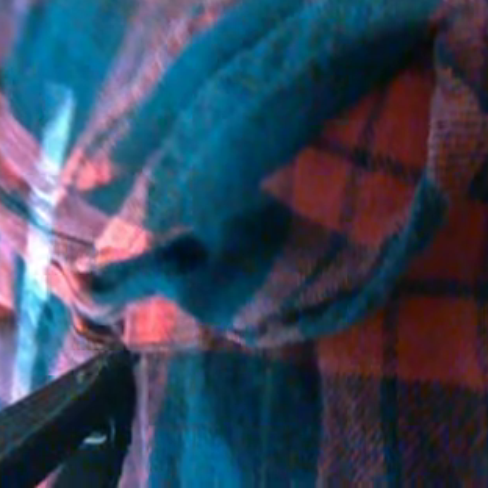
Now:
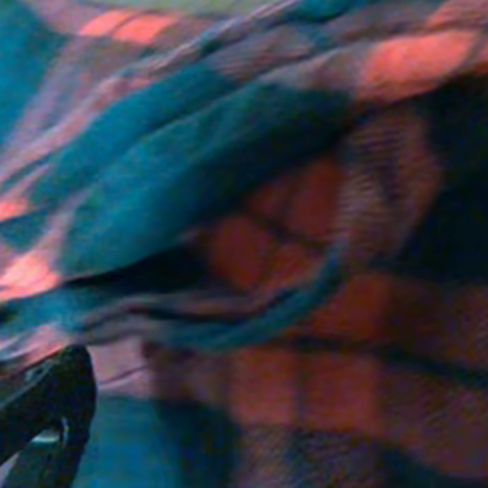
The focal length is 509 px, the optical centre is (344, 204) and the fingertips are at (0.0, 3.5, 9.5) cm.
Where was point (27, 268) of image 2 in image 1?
[118, 230]
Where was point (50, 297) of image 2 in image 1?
[144, 259]
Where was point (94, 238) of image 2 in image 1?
[178, 192]
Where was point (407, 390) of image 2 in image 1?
out of view
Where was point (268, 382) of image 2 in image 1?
[357, 332]
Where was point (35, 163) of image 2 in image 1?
[116, 121]
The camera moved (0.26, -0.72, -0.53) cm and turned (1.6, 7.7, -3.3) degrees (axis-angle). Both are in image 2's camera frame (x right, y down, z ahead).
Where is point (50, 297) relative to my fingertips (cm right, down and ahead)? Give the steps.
Match in image 1: (144, 259)
Lens distortion: small
Without the rotation = (144, 259) rotated by (-1.6, -7.7, 3.3) degrees = (56, 263)
Disparity in y = 263 - 297 = -34 px
Pixels from centre = 263 - 204 = 59 px
Depth = (focal length * move down - pixels from centre * move ahead) / disparity = (509 * (-0.72) - 59 * (-0.53)) / (-34) = (-366.48 - (-31.27)) / (-34) = -335.21 / (-34) = 9.9 cm
Right of the camera = (x - centre x) * depth / focal length = (50 - 344) * 9.9 / 509 = -5.7 cm
Down from the camera = (y - centre y) * depth / focal length = (297 - 204) * 9.9 / 509 = 1.8 cm
Offset = (right, down, depth) - fingertips = (-5.7, 1.8, 9.9) - (0.0, 3.5, 9.5) = (-5.7, -1.7, 0.4) cm
If I closed now, would that point be between the fingertips? no
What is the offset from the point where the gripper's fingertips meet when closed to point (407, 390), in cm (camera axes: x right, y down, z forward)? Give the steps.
Match in image 1: out of view, so can't triangulate
Depth ~ 8.0 cm
Right of the camera = (x - centre x) * depth / focal length = (407 - 344) * 8.0 / 509 = 1.0 cm
Down from the camera = (y - centre y) * depth / focal length = (390 - 204) * 8.0 / 509 = 2.9 cm
Offset = (right, down, depth) - fingertips = (1.0, 2.9, 8.0) - (0.0, 3.5, 9.5) = (1.0, -0.6, -1.5) cm
If I closed now, would that point be between the fingertips? maybe
